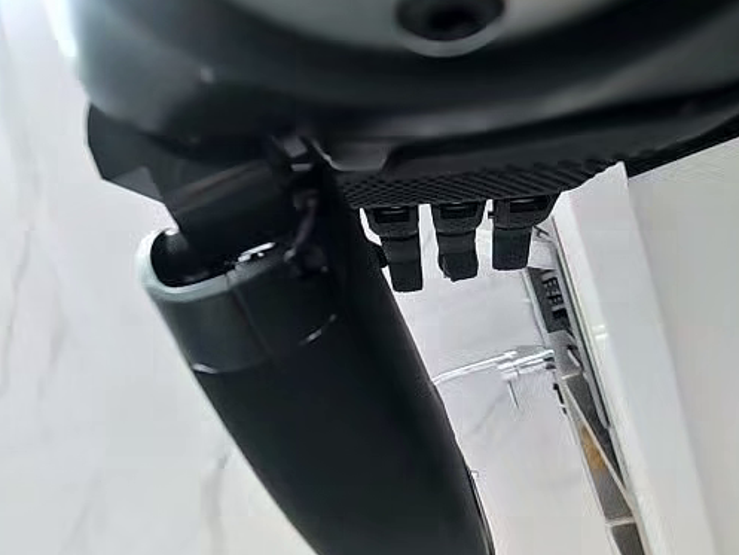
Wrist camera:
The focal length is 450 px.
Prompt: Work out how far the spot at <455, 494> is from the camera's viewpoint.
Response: 7.4 cm from the camera.

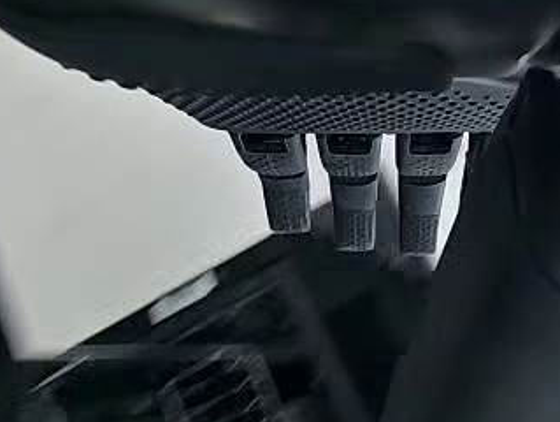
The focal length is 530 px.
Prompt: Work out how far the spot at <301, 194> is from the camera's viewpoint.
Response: 16.1 cm from the camera.

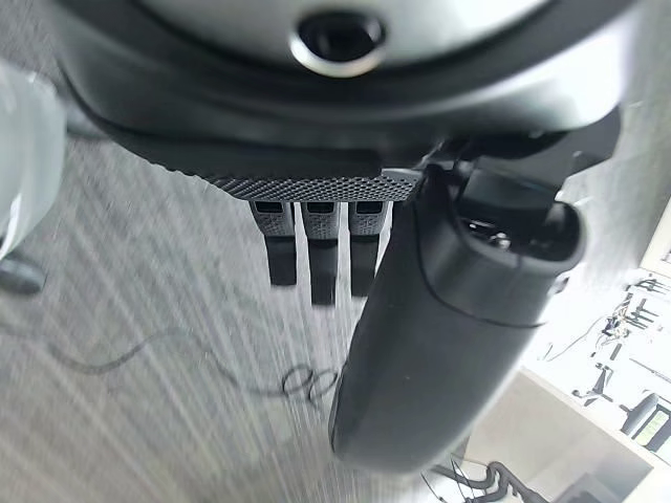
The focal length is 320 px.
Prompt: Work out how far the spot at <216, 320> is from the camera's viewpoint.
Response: 77.4 cm from the camera.

